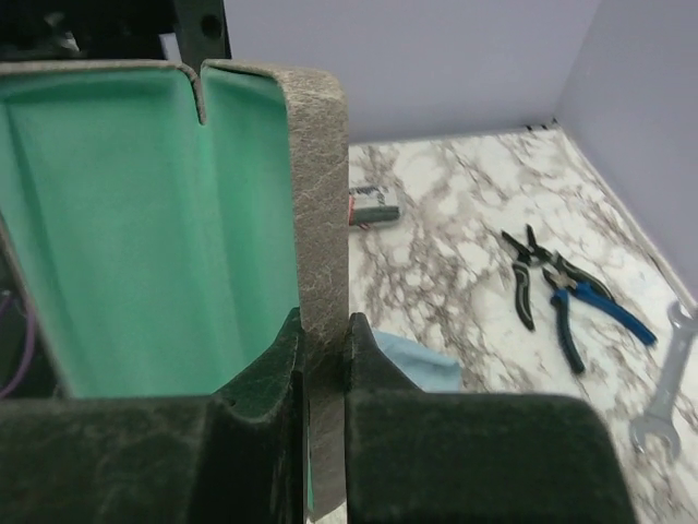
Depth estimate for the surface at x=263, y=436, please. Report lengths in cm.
5.3cm

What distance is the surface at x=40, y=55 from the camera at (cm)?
18.2cm

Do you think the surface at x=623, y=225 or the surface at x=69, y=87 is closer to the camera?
the surface at x=69, y=87

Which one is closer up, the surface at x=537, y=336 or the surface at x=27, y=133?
the surface at x=27, y=133

